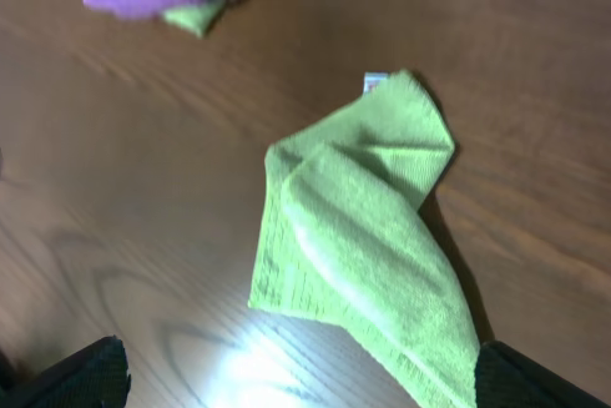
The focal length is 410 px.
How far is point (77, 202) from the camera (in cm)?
49.2
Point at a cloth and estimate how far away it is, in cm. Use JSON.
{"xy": [354, 272], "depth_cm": 31.2}
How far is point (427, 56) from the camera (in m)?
0.363
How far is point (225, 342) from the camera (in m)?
0.391
